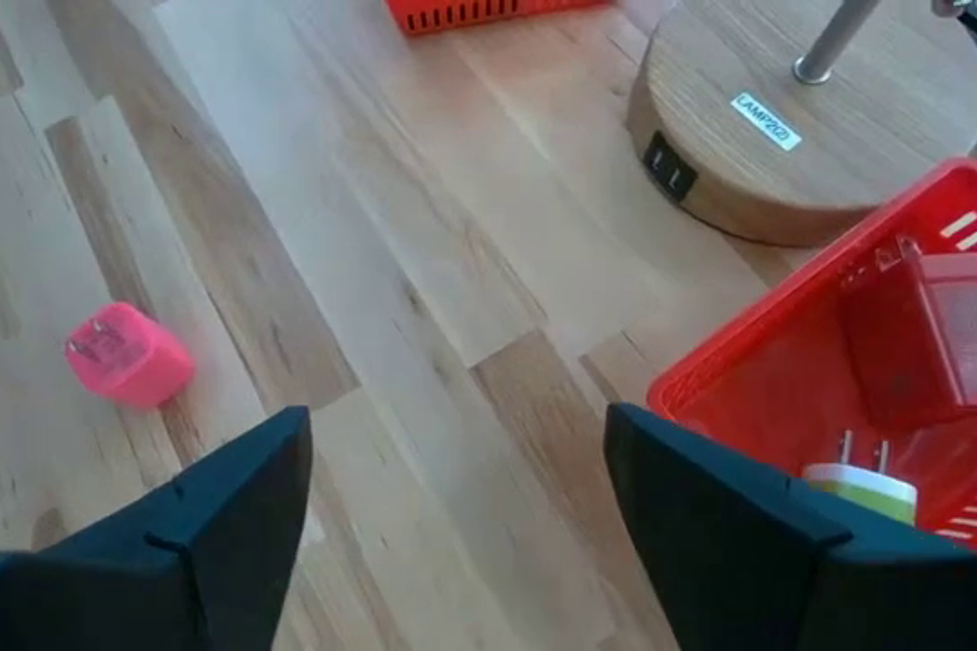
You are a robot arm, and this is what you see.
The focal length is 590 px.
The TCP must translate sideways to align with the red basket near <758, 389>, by 13.3 cm right.
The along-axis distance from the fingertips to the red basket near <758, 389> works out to 12.4 cm.
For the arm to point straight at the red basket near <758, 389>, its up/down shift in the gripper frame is 5.5 cm down.
